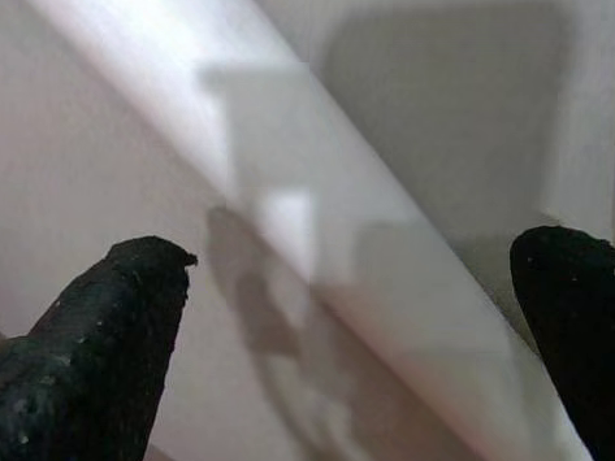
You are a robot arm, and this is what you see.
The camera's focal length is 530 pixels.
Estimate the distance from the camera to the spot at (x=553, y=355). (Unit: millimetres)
87 mm
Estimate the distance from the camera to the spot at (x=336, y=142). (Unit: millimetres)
112 mm
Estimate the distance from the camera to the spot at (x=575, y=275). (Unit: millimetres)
80 mm
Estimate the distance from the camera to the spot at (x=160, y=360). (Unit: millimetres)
86 mm
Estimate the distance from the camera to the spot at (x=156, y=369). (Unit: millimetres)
84 mm
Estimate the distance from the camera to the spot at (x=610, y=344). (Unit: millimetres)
72 mm
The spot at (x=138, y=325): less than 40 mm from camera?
Nope
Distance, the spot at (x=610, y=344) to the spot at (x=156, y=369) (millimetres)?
66 mm
